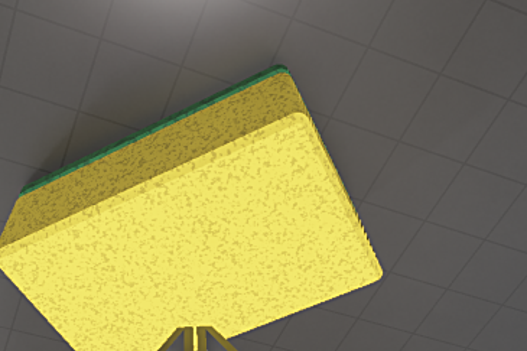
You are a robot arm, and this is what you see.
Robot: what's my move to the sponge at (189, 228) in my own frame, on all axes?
Left by 0.1 cm, up by 1.1 cm, forward by 3.2 cm.
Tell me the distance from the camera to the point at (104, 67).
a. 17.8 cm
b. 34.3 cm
a
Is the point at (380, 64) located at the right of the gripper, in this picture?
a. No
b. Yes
b
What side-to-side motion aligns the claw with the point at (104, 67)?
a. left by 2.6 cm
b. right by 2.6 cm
a
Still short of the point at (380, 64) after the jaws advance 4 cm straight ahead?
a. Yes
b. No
a
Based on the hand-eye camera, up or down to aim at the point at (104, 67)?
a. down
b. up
b
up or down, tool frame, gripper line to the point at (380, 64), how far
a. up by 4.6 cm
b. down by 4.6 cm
a
